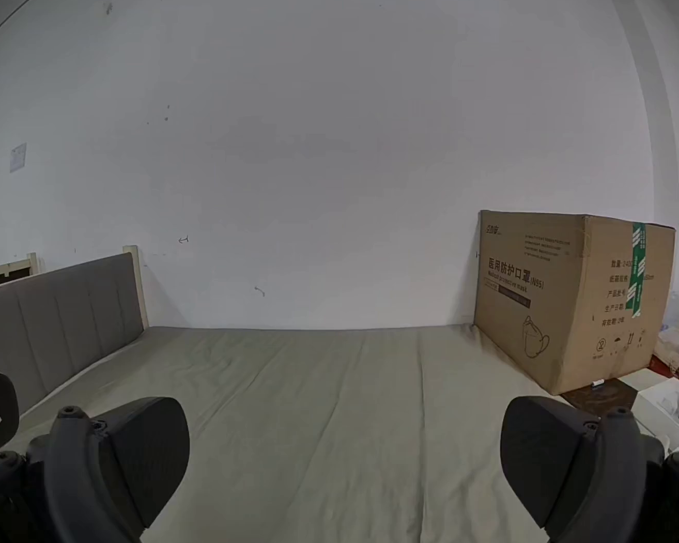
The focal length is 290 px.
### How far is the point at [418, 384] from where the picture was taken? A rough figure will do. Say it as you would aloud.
Seventy-seven centimetres

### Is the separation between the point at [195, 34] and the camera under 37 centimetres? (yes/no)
No

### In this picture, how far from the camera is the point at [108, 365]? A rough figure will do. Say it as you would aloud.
Seventy-eight centimetres

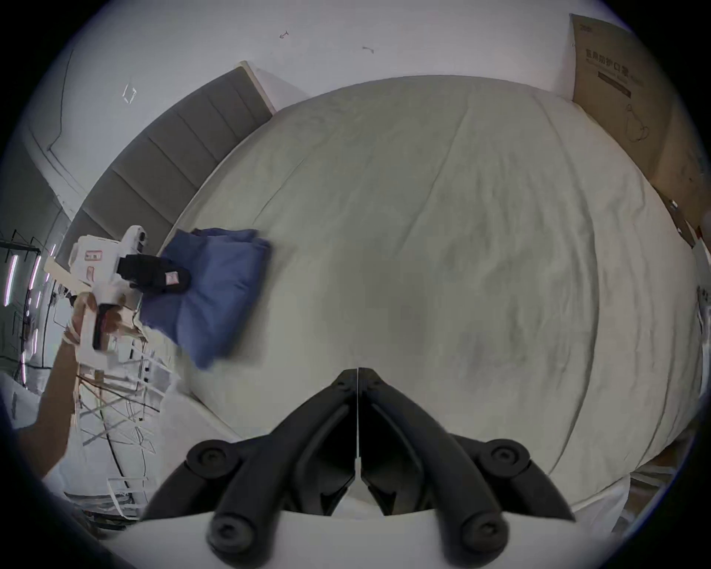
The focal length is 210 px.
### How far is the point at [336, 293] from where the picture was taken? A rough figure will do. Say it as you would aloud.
Twenty-two centimetres

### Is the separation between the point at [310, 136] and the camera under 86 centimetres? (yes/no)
Yes

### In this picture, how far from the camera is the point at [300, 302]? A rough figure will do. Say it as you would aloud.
Twenty-two centimetres

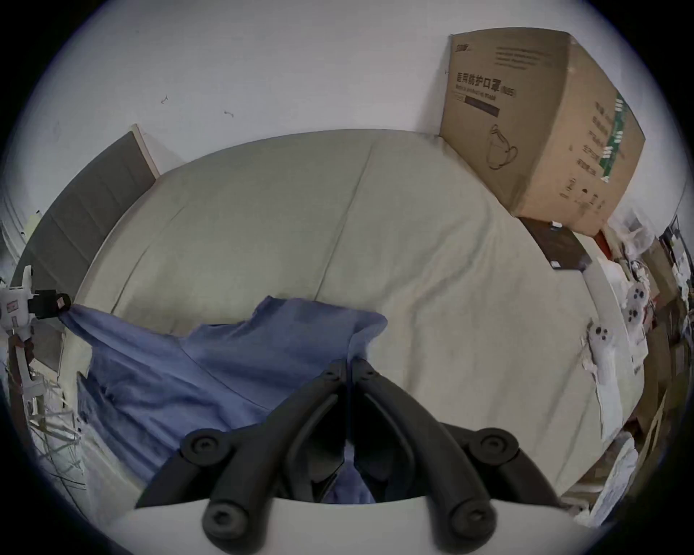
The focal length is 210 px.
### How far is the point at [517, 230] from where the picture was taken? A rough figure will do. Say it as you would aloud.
Thirty-four centimetres

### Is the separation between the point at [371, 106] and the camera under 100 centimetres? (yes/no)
Yes

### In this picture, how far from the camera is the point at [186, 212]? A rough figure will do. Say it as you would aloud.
Forty-three centimetres

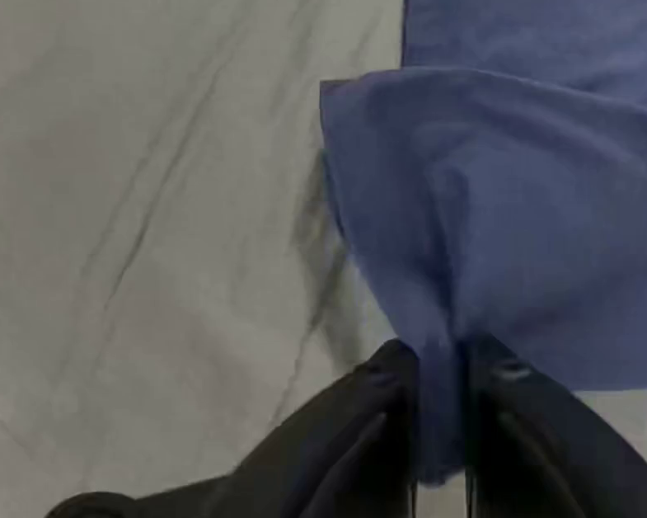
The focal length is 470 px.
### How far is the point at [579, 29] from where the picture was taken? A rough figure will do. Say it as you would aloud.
Eighteen centimetres

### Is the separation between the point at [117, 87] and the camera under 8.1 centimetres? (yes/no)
No

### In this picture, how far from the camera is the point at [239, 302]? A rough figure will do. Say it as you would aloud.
Seventeen centimetres

